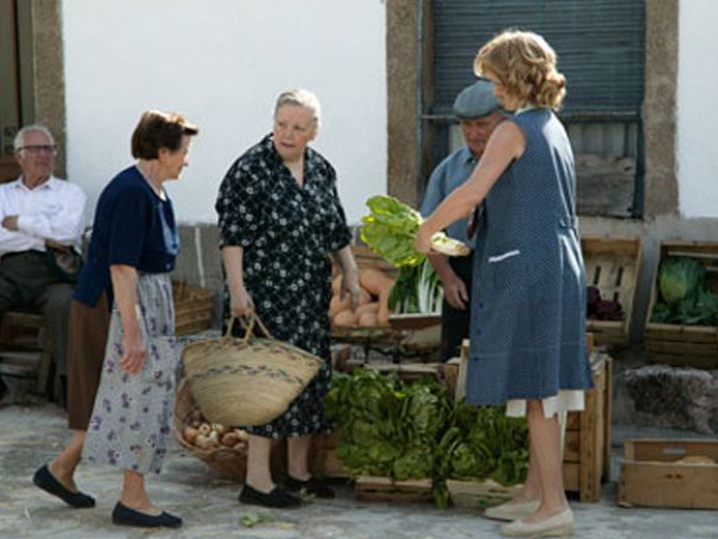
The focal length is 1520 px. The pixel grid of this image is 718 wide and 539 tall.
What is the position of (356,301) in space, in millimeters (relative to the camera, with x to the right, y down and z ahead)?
(-11, 143, 6735)

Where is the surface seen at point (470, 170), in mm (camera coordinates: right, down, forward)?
(510, -455, 6983)

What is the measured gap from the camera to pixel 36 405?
29.1 feet

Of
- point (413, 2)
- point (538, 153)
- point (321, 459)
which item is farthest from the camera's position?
point (413, 2)

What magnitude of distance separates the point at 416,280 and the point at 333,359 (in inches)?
32.7

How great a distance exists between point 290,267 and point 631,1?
3.22 metres

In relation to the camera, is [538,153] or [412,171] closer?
[538,153]

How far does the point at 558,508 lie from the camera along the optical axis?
6.00 metres

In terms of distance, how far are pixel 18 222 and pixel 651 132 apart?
3.70 m

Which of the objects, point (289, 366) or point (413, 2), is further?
point (413, 2)

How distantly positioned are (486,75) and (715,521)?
208 cm

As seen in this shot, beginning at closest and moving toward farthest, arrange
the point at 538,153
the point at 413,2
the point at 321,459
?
the point at 538,153 → the point at 321,459 → the point at 413,2

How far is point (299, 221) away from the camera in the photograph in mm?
6524

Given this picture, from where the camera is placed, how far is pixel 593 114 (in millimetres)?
8767

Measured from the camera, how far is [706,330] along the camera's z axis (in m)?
8.07

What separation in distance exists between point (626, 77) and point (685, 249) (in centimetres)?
108

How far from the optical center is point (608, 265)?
28.2 ft

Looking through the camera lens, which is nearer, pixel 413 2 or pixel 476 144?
pixel 476 144

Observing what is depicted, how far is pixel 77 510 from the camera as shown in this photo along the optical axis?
6.51 m

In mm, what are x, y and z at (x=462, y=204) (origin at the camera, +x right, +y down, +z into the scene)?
(396, -246, 5793)

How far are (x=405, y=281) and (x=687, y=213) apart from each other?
170cm

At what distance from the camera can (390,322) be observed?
796 centimetres

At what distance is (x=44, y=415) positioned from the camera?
8.63 meters
